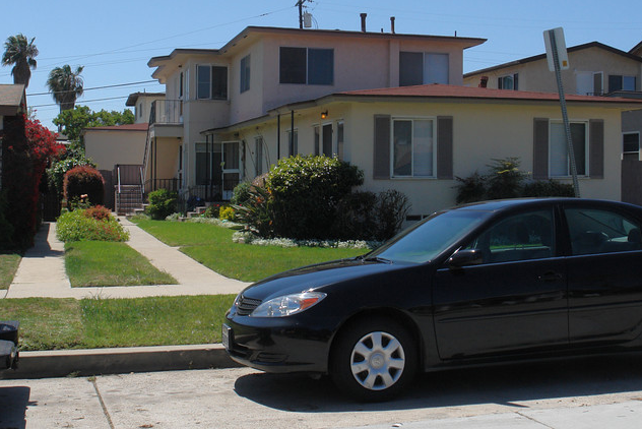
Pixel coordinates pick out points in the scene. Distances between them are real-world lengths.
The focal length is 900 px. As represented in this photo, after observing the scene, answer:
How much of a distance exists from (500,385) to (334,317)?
69.8 inches

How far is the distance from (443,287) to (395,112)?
44.8ft

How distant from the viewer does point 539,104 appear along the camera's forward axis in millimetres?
20896

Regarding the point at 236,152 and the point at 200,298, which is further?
the point at 236,152

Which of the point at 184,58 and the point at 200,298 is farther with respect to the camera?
the point at 184,58

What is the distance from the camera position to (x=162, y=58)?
33899 mm

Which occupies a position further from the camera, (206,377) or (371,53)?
(371,53)

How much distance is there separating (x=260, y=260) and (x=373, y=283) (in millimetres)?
8482

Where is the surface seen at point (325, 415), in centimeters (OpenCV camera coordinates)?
(4, 150, 683)

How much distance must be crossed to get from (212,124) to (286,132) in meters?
6.43

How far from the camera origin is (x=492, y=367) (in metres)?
7.69

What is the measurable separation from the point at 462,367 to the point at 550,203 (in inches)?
64.3

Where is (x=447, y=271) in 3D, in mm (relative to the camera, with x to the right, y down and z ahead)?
(1013, 459, 7163)

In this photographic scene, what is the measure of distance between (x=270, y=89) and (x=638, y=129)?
1143cm

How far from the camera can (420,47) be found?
91.3 feet

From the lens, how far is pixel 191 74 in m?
31.5

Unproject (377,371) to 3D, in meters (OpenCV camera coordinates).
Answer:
(0.44, 1.21, 6.99)

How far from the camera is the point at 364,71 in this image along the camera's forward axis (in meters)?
27.3

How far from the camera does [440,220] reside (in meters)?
8.14

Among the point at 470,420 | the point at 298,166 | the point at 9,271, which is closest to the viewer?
the point at 470,420

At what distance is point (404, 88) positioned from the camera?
2153 cm

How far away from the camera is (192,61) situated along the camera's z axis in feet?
103

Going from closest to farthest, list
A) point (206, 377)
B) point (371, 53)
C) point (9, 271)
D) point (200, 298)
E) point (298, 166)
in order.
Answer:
point (206, 377), point (200, 298), point (9, 271), point (298, 166), point (371, 53)
